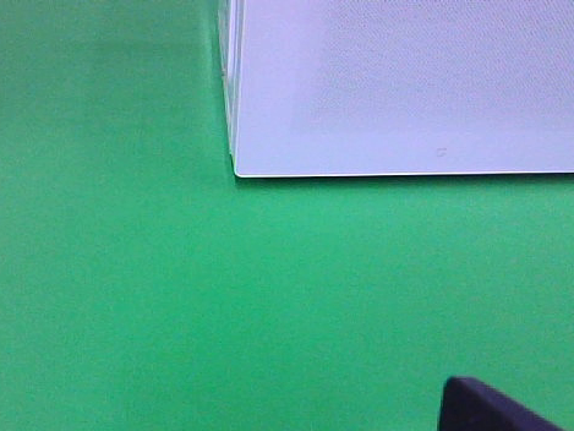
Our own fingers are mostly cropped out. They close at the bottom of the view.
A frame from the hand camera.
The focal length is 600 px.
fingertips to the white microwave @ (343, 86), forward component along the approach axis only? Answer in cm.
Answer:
39.9
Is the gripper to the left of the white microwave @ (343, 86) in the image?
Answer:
yes
